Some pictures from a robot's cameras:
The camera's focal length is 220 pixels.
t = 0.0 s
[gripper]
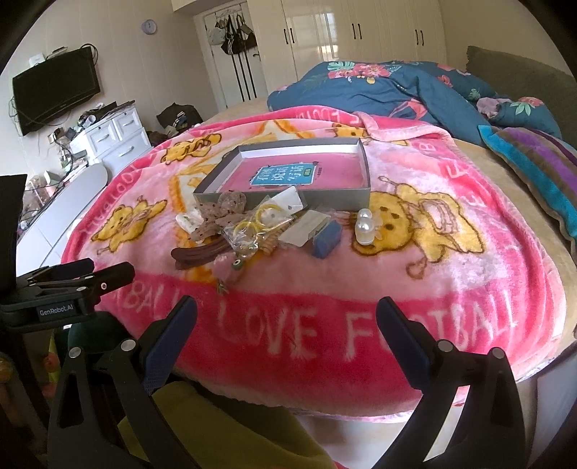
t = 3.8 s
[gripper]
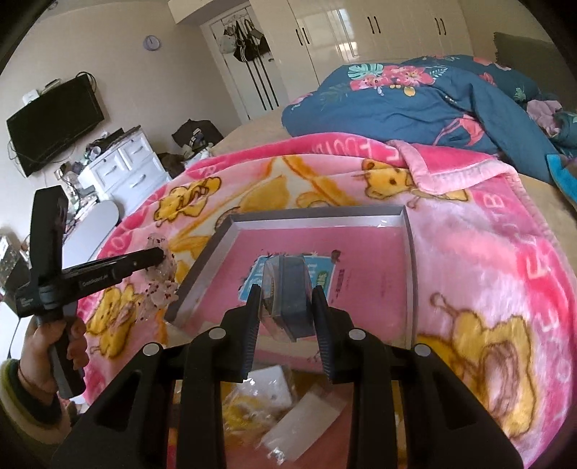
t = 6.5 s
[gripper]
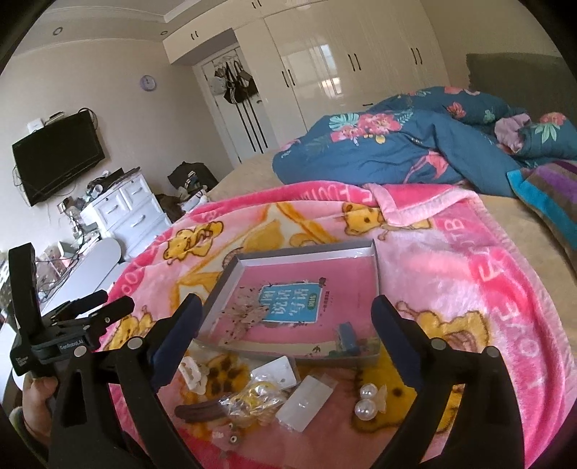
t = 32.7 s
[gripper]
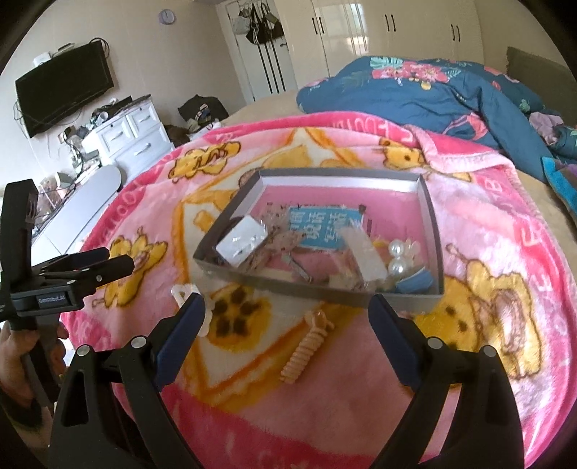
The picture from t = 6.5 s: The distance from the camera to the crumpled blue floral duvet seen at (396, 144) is 51 cm.
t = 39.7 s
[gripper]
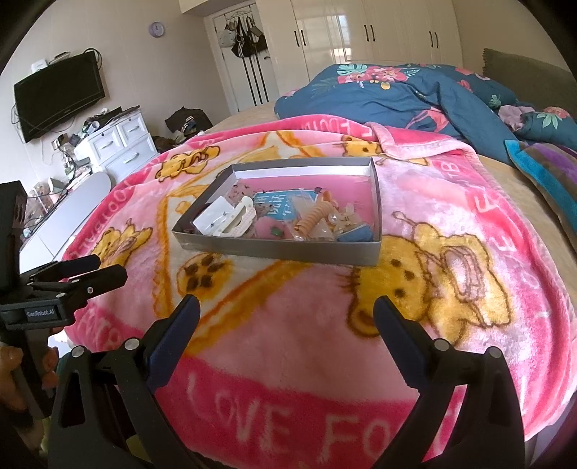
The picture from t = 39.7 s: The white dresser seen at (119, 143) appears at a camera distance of 109 cm.
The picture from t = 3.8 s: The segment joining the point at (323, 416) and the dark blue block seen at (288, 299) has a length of 14 cm.
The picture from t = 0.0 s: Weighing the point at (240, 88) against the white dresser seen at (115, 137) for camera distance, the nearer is the white dresser seen at (115, 137).
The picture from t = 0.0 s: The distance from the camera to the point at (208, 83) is 266 cm.
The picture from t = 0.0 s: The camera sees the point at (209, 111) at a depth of 283 cm.
